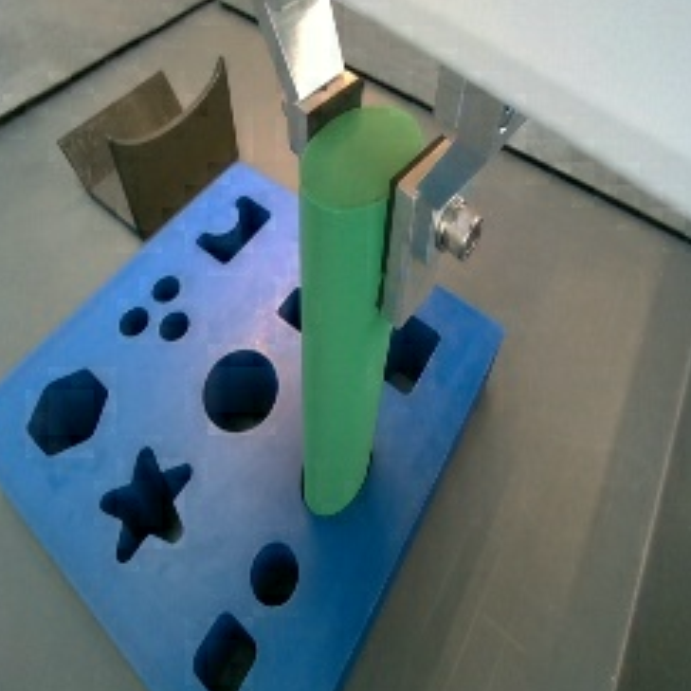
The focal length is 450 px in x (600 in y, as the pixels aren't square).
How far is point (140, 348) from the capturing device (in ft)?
0.883

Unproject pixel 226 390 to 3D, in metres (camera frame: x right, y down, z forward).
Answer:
(-0.076, 0.022, 0.282)

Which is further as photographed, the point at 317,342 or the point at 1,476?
the point at 1,476

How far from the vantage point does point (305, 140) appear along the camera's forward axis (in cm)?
13.1

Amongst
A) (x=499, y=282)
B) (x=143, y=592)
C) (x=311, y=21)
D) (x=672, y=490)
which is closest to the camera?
(x=311, y=21)

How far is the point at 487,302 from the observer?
358 mm

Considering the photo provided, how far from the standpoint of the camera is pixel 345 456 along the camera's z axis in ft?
0.630

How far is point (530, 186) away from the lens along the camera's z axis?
42.8cm

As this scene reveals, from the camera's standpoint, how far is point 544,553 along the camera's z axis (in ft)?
0.870

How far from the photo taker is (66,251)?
0.378m

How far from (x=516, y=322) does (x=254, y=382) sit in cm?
20.4

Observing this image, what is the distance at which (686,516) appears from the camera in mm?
257

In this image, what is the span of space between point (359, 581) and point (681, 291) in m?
0.332

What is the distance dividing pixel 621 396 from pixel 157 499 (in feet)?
1.029

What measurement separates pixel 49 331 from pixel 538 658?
1.221 ft

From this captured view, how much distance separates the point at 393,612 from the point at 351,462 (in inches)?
3.65

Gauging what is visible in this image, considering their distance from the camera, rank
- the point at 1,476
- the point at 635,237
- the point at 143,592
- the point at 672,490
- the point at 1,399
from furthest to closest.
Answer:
the point at 635,237, the point at 672,490, the point at 1,399, the point at 1,476, the point at 143,592

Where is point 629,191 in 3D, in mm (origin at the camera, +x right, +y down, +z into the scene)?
(261, -106, 411)

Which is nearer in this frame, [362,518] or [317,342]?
[317,342]

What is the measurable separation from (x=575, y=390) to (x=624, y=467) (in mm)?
48

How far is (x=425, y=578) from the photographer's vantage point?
25.7cm

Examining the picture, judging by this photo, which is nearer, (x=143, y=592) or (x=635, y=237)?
(x=143, y=592)

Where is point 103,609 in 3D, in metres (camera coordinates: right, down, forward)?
(-0.111, 0.091, 0.199)
